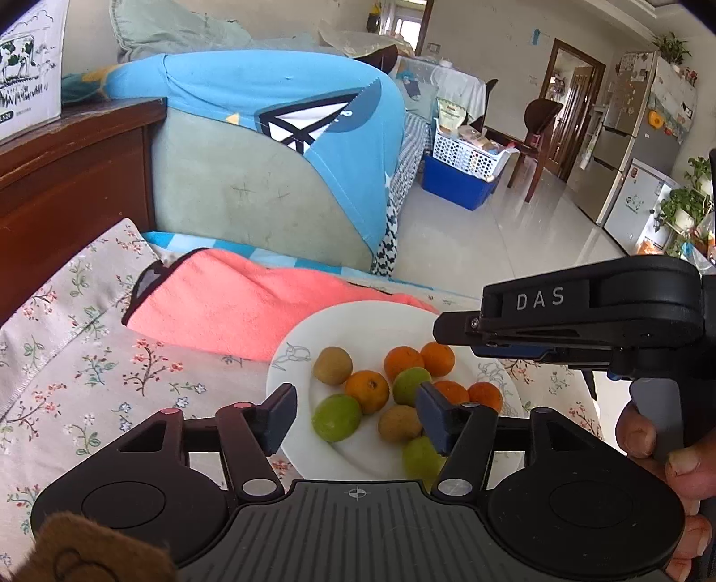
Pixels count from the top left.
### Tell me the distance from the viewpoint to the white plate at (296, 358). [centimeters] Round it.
The white plate at (296, 358) is at a depth of 25 centimeters.

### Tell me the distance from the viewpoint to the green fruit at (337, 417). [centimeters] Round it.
The green fruit at (337, 417) is at a depth of 20 centimeters.

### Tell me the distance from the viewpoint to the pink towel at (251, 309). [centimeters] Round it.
The pink towel at (251, 309) is at a depth of 27 centimeters.

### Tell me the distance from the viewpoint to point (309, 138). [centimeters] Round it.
Point (309, 138) is at a depth of 32 centimeters.

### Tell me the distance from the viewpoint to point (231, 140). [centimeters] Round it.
Point (231, 140) is at a depth of 33 centimeters.

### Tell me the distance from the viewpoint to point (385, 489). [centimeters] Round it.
Point (385, 489) is at a depth of 6 centimeters.

